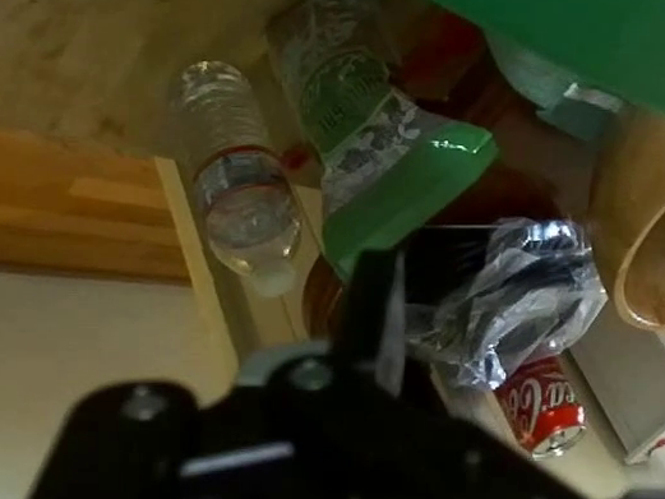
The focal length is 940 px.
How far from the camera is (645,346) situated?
2.919m

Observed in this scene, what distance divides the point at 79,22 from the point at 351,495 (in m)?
0.616

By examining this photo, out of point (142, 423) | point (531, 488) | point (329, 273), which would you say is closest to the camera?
point (531, 488)

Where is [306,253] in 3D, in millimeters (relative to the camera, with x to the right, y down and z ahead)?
(-17, 2, 691)

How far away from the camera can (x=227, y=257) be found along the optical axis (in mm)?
670

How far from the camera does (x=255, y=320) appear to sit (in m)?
1.170

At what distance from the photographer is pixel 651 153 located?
541 millimetres

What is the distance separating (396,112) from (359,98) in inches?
1.30

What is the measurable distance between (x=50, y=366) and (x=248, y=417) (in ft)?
7.208

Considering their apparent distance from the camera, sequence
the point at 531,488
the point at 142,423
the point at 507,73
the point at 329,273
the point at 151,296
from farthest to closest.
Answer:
the point at 151,296 → the point at 329,273 → the point at 507,73 → the point at 142,423 → the point at 531,488

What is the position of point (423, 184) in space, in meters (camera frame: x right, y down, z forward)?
(0.059, -0.042, 0.599)

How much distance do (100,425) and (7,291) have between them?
230.1 centimetres

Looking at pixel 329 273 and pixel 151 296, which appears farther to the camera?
pixel 151 296

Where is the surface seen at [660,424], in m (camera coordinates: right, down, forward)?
(1.048, 0.563, 2.926)

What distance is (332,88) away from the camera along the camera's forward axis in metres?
0.642

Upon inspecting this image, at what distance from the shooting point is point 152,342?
243.1 centimetres

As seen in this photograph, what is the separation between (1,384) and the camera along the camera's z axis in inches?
83.71

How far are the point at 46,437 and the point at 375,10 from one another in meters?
1.642

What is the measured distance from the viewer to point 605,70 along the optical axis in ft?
0.601

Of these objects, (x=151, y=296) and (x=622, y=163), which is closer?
(x=622, y=163)

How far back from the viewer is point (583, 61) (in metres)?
0.180

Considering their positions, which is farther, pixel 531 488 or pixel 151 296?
pixel 151 296

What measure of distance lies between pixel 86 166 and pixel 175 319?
1.786ft
